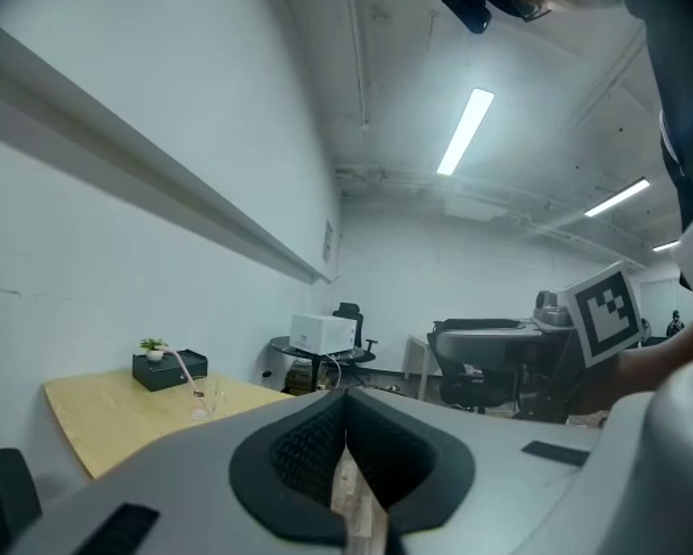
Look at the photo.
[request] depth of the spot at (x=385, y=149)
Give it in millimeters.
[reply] 2349 mm.
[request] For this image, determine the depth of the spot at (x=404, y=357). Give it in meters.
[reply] 3.019 m.
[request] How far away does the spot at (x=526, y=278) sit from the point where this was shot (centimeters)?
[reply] 296.1 cm.
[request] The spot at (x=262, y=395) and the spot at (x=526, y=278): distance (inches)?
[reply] 169.5 in.
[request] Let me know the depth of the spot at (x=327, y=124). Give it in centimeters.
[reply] 198.9 cm.
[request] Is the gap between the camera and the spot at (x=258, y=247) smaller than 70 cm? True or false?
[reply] False.
